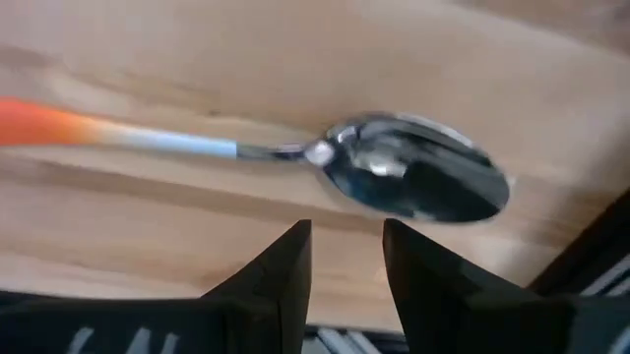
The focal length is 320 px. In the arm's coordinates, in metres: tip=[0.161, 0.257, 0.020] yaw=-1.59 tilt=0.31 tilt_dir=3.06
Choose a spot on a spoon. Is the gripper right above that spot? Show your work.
Spoon: at (397, 160)
Where the gripper would land: (349, 192)
Error right in the picture ≈ 0.017 m
Error up in the picture ≈ 0.014 m
Picture right, in the arm's axes = (cos(yaw), sin(yaw)) = (cos(-1.59), sin(-1.59)) = (-0.019, -1.000)
Picture up, in the arm's axes = (-sin(yaw), cos(yaw)) = (1.000, -0.019)
Move = error right × picture right + error up × picture up = 0.017 × (-0.019, -1.000) + 0.014 × (1.000, -0.019) = (0.014, -0.017) m
New position = tip + move = (0.161, 0.257) + (0.014, -0.017) = (0.175, 0.240) m
Distance to move = √(0.014² + (-0.017)²) = 0.022 m
Lined up (within 0.02 m)? 0.022 ≥ 0.02, so no
